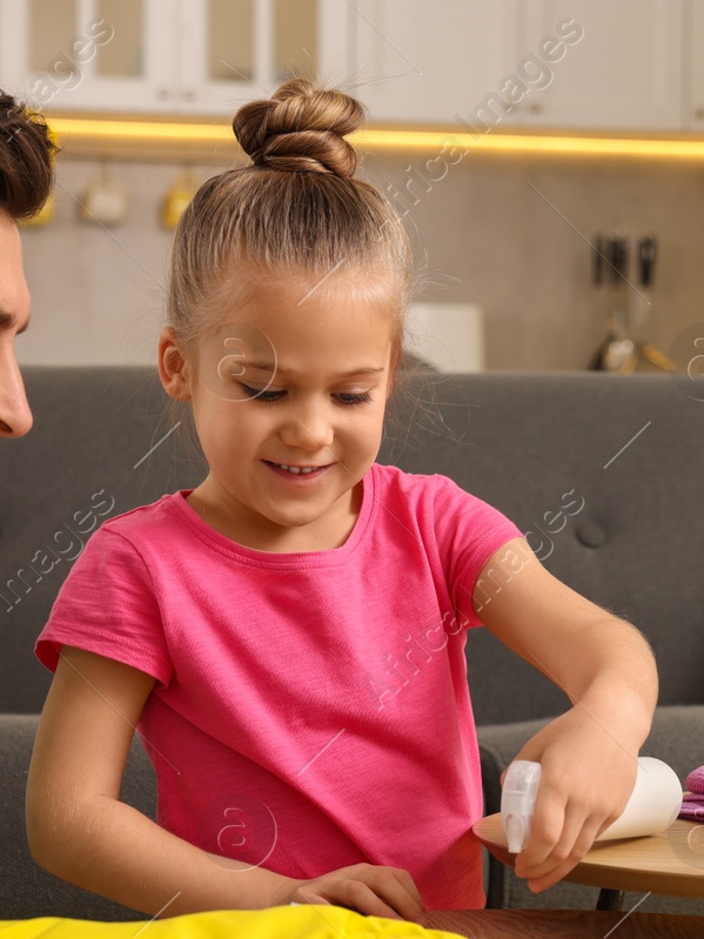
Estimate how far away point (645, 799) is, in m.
1.022
